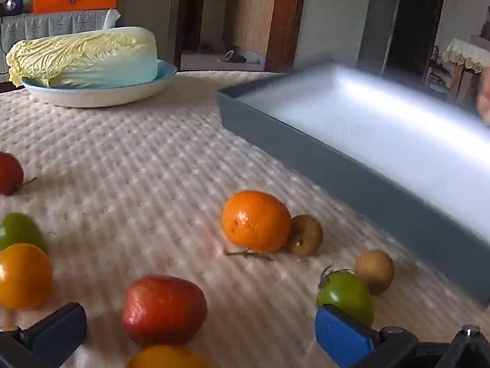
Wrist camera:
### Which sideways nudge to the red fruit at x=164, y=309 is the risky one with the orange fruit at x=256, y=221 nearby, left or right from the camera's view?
right

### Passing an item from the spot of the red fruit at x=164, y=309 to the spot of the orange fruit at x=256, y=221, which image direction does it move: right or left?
right

